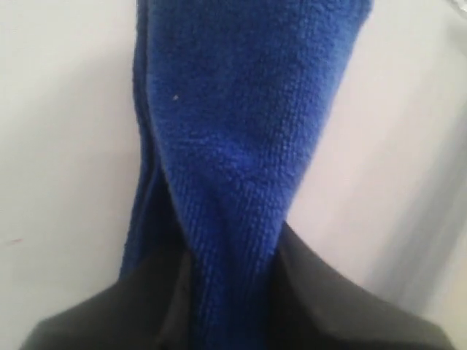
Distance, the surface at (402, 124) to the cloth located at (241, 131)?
About 11.2 cm
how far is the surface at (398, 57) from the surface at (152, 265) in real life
About 15.4 cm
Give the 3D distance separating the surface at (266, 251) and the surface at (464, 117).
About 14.6 cm
